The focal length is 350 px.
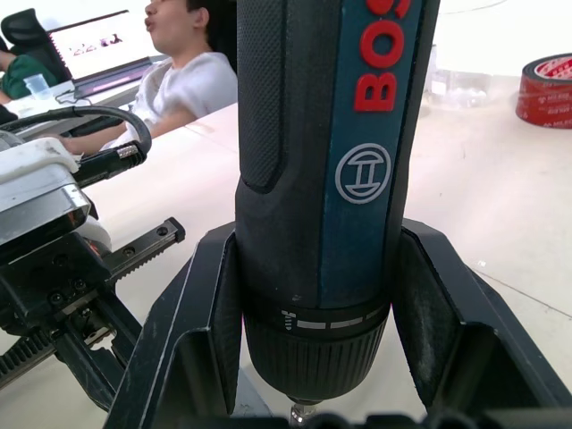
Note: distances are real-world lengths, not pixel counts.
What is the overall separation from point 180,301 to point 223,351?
0.48 inches

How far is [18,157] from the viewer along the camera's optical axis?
0.092 m

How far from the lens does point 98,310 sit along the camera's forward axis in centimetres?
13.2

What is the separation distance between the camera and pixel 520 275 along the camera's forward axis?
211 mm

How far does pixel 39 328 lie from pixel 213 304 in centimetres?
10.8

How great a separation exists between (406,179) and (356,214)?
13 millimetres

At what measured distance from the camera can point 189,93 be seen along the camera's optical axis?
2.826ft

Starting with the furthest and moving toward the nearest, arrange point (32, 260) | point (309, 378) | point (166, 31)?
point (166, 31) > point (32, 260) > point (309, 378)

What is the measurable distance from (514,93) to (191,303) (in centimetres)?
49.4

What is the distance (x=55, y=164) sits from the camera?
9.5cm

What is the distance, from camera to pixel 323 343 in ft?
0.259

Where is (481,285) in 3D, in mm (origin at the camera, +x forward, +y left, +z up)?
(64, -36, -14)

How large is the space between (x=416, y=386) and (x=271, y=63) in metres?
0.071

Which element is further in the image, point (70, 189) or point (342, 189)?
point (70, 189)

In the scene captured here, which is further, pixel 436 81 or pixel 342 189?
pixel 436 81

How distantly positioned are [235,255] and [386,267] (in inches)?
1.34

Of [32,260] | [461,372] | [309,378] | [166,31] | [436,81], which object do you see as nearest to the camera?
[461,372]

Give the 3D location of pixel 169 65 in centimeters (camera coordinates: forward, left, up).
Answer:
(95.2, 32.3, 40.0)

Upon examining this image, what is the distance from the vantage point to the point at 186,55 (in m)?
0.900

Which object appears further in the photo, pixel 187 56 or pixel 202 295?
pixel 187 56

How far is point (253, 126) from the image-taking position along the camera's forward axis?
66 mm

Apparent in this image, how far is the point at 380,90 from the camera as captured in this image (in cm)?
5.9

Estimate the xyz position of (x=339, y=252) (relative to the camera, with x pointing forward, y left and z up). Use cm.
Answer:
(6.9, -1.0, -0.8)
